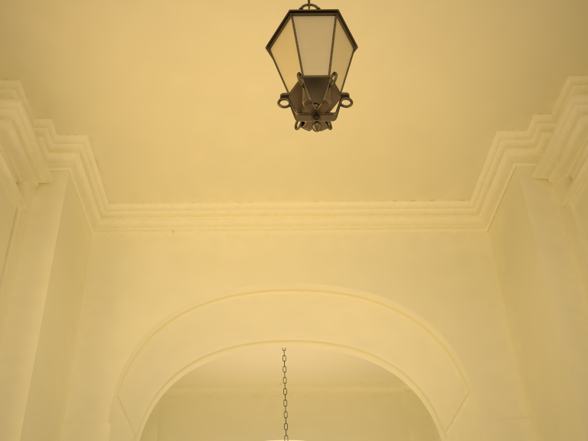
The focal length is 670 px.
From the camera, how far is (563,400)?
5.58 m

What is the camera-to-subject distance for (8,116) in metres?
6.01

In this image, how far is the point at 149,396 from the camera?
295 inches

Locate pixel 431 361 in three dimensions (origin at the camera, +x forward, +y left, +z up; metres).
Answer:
(7.31, -1.52, -1.54)

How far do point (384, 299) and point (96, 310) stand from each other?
10.0 feet

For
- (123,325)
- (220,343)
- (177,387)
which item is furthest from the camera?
(177,387)

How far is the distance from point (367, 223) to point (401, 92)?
1.62 m

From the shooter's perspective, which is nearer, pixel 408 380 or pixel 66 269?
pixel 66 269

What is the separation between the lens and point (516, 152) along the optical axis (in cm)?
700

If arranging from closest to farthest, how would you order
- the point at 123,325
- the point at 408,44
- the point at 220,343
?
the point at 408,44 → the point at 123,325 → the point at 220,343

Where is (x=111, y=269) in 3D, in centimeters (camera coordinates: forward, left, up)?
(731, 200, -53)

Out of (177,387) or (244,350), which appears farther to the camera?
(177,387)

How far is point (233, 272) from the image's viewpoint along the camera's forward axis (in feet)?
24.1

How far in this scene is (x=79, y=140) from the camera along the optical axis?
6858 mm

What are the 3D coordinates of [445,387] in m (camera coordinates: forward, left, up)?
(7.20, -1.66, -1.81)

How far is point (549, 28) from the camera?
6213mm

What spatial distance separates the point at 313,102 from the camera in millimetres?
3718

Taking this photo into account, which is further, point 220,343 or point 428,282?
point 220,343

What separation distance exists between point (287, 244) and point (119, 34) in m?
2.76

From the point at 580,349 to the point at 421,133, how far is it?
2634 mm

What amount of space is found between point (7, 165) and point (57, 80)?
0.97 meters

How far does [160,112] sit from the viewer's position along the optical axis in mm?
6714

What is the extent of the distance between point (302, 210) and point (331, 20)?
404 centimetres
